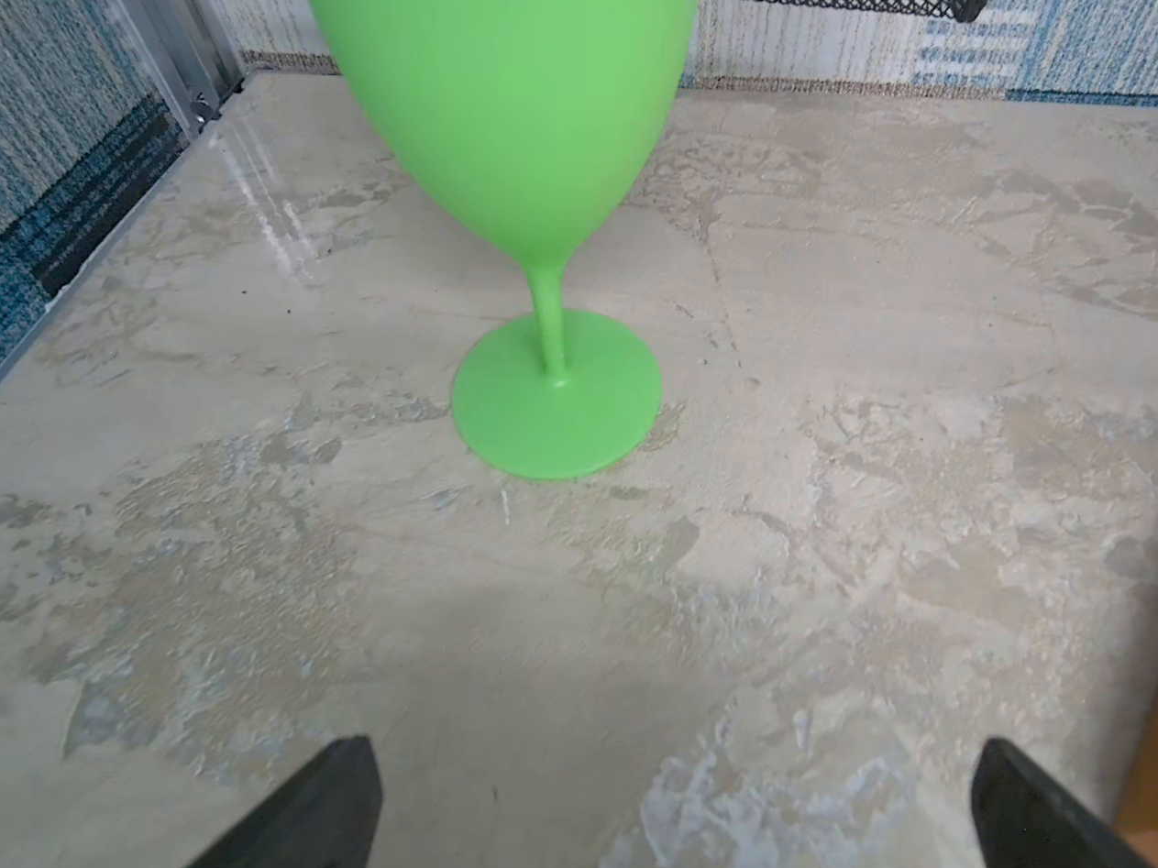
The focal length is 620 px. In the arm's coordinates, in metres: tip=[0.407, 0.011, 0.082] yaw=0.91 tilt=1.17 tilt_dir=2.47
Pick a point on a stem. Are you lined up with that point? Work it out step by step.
Stem: pixel (547, 277)
Going straight down, the gripper lands at: (654, 850)
Gap right in the picture ≈ -0.032 m
Gap up in the picture ≈ 0.124 m
Picture right, in the arm's axes = (cos(yaw), sin(yaw)) = (cos(0.91), sin(0.91)) = (0.614, 0.790)
Picture up, in the arm's axes = (-sin(yaw), cos(yaw)) = (-0.790, 0.614)
Move = gap right × picture right + gap up × picture up = -0.032 × (0.614, 0.790) + 0.124 × (-0.790, 0.614) = (-0.118, 0.051) m
Target = tip + move = (0.407, 0.011) + (-0.118, 0.051) = (0.289, 0.062) m
Length of the move = √((-0.118)² + 0.051²) = 0.129 m
Lined up (within 0.02 m)? 0.129 ≥ 0.02, so no
